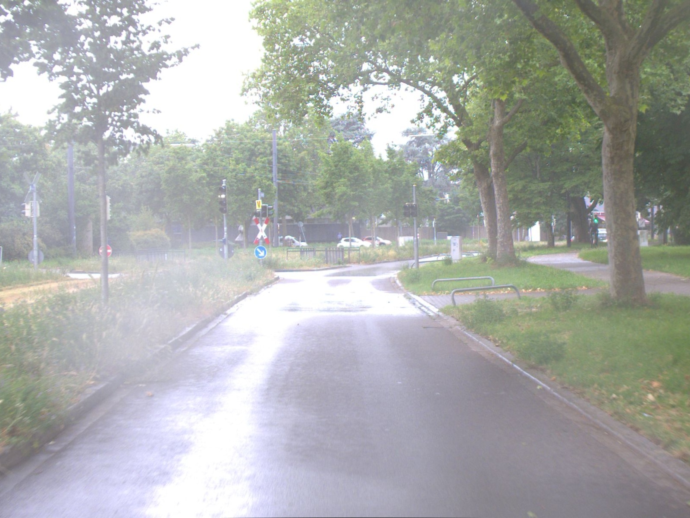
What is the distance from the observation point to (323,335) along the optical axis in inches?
896

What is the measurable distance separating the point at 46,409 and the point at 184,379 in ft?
16.8

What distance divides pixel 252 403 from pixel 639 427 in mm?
3641

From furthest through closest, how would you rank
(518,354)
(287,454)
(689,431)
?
(518,354), (689,431), (287,454)

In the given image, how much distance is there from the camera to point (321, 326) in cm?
2505

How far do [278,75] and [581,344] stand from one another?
34.3m

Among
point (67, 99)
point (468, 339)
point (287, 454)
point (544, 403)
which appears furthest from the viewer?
point (468, 339)

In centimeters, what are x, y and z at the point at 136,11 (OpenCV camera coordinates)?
(-289, -340, 2040)

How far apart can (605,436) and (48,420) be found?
14.0ft

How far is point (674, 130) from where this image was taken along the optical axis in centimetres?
5501

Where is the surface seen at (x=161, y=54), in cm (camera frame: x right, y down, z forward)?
(-261, -290, 2108)

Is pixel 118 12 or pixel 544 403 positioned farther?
pixel 118 12

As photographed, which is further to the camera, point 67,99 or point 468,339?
point 468,339

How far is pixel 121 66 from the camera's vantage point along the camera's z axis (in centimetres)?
1981

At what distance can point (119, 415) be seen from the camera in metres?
12.3

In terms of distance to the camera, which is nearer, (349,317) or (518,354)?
(518,354)

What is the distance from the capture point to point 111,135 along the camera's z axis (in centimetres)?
2027

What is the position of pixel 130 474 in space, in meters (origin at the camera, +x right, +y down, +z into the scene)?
(-1.37, 1.37, 9.47)

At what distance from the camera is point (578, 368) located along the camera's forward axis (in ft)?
51.9

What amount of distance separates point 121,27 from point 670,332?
8.28 metres

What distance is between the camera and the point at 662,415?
39.9 feet

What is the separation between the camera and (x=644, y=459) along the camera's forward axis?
408 inches

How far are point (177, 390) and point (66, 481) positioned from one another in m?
5.13
